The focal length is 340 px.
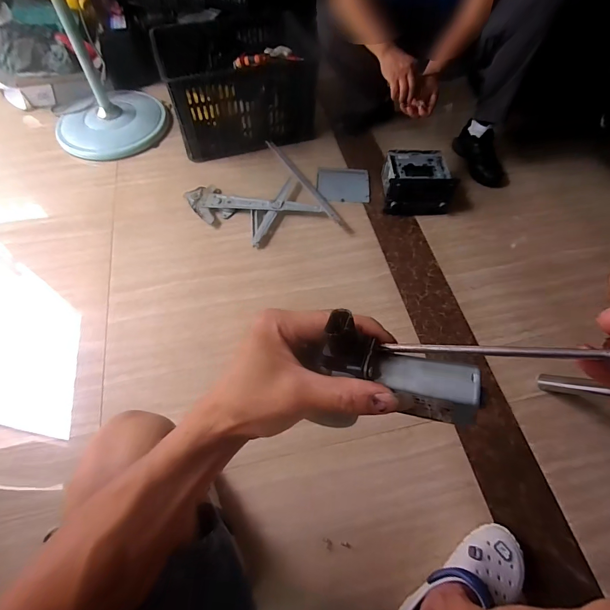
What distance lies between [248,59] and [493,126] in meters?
0.812

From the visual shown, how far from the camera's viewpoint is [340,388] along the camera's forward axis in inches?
8.50

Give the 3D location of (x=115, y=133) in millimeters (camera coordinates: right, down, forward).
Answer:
(-741, -671, 1348)

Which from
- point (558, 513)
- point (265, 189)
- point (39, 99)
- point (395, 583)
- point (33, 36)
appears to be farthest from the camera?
point (39, 99)

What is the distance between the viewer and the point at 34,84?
1.423 metres

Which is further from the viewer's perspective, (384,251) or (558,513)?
(384,251)

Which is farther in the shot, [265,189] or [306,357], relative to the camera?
[265,189]

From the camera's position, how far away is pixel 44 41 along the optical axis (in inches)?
52.04

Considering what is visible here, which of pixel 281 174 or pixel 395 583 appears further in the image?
pixel 281 174

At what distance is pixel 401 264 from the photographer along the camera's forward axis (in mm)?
1022

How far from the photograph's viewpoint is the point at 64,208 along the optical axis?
1181mm

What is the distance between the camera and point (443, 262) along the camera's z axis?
40.75 inches

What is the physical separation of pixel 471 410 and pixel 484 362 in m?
0.152

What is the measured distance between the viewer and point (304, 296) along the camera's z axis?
985 mm

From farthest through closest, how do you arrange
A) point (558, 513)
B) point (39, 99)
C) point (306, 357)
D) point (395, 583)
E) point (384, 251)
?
point (39, 99) > point (384, 251) > point (558, 513) > point (395, 583) > point (306, 357)

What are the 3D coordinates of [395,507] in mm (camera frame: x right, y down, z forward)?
(203, 452, 770)

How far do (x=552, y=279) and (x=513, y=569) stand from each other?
1005 millimetres

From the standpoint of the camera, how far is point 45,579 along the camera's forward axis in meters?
0.236

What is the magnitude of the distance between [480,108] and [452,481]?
113.1 centimetres

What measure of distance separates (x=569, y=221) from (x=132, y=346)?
4.843 ft

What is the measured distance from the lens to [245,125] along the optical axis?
1.220 m

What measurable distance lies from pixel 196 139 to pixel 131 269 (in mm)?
501

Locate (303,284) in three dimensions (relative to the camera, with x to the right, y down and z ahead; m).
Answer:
(-0.005, -0.058, 1.003)
